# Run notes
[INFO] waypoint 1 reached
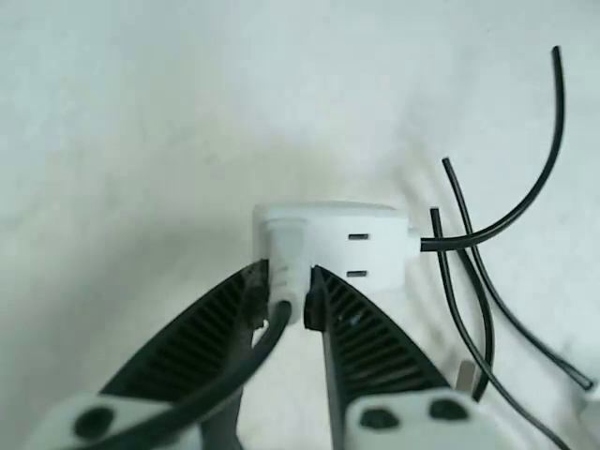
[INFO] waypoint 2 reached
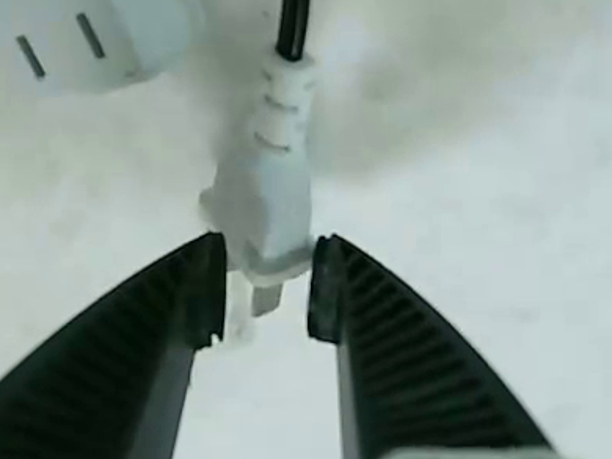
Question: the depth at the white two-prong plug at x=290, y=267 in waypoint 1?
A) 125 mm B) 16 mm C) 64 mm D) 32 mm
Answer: A)

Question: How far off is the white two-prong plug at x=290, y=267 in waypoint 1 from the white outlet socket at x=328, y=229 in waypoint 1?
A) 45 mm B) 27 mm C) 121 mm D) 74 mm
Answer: B)

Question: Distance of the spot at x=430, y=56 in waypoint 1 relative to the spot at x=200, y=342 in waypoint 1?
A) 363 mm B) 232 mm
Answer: B)

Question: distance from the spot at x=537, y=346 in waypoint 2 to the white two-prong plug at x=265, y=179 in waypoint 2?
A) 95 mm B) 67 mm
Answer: B)

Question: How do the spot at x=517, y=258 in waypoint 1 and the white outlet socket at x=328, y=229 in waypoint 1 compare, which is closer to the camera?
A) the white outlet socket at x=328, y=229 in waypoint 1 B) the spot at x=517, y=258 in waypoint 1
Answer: A)

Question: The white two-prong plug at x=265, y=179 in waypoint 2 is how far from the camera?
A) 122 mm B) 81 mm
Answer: A)

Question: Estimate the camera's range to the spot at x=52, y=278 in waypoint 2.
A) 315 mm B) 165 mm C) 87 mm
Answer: B)

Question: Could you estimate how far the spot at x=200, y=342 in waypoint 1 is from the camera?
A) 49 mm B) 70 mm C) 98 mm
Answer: C)

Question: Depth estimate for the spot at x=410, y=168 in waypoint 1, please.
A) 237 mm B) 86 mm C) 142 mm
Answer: A)

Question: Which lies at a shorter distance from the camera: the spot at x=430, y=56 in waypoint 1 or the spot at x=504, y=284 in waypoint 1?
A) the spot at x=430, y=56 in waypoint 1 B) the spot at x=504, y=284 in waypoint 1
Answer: B)

